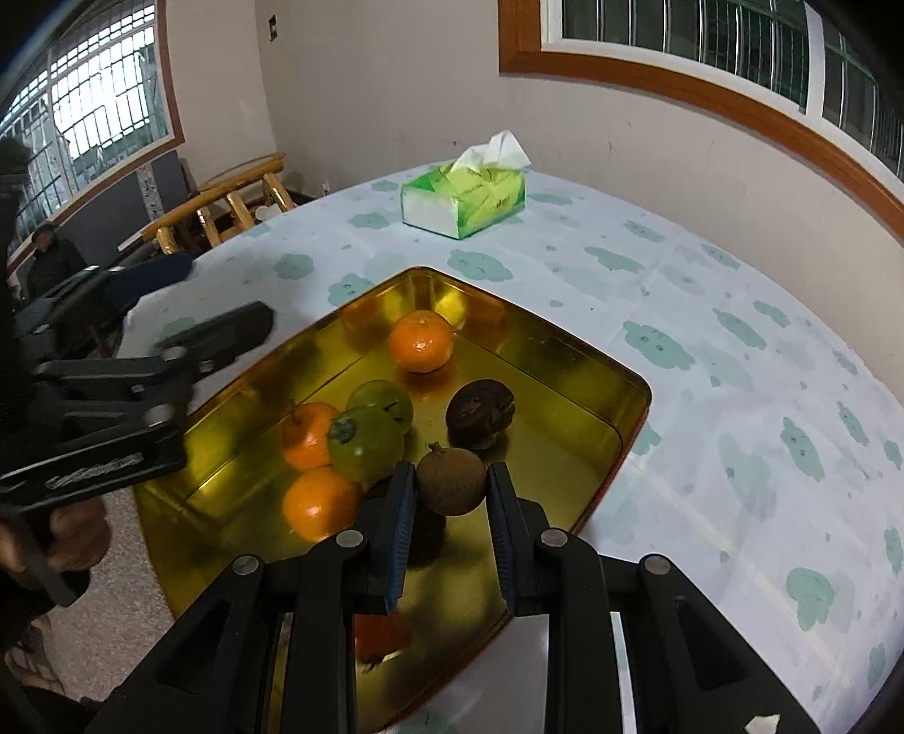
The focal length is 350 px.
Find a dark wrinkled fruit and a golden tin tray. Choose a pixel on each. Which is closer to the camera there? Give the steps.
Dark wrinkled fruit: at (481, 409), depth ≈ 17.9 cm
Golden tin tray: at (582, 406), depth ≈ 20.3 cm
Depths: 17.9 < 20.3
Closer to the camera: dark wrinkled fruit
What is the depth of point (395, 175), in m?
0.549
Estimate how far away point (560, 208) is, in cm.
42.5
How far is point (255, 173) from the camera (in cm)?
65.6
